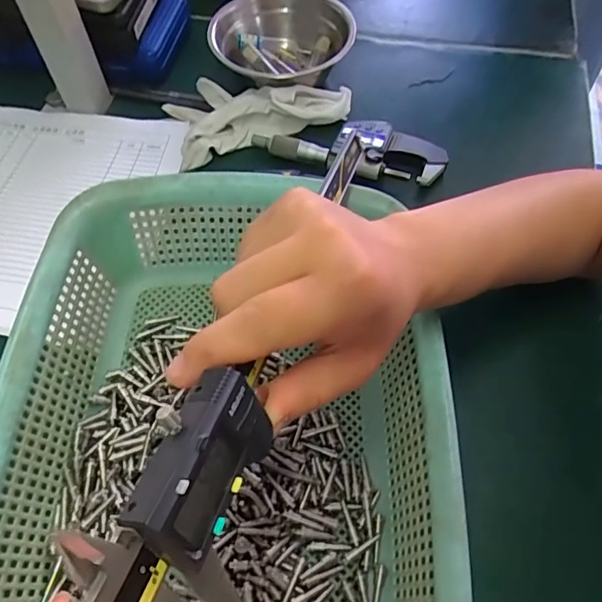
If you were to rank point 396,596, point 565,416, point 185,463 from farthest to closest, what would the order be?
point 565,416 > point 396,596 > point 185,463

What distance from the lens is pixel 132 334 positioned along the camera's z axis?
0.346 metres

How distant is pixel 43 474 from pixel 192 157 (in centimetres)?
26.9

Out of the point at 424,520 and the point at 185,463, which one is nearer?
the point at 185,463

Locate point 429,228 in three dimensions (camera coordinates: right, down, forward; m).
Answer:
(0.064, -0.036, 0.258)

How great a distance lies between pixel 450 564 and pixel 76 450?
0.208m

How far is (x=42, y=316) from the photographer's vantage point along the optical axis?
281 millimetres

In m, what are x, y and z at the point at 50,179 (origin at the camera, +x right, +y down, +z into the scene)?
(-0.211, -0.102, 0.433)

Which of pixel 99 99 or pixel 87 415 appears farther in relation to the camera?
pixel 99 99

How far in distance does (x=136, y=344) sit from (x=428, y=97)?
0.358 meters

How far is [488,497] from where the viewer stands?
309 millimetres

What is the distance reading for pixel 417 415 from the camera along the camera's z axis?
10.78 inches

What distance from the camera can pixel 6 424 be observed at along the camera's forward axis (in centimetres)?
25.1

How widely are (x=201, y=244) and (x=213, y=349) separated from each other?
0.183 m

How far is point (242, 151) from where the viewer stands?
0.444 m

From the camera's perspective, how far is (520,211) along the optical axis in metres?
0.304

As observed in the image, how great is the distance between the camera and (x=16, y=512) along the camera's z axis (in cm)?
25.3

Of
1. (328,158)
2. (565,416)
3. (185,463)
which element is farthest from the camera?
(328,158)

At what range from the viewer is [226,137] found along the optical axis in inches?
17.48

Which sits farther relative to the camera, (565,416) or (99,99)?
(99,99)

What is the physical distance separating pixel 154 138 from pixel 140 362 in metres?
0.212

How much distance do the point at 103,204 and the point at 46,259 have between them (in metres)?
0.047

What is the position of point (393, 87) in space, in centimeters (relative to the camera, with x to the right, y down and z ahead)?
(8.8, -20.3, 49.1)
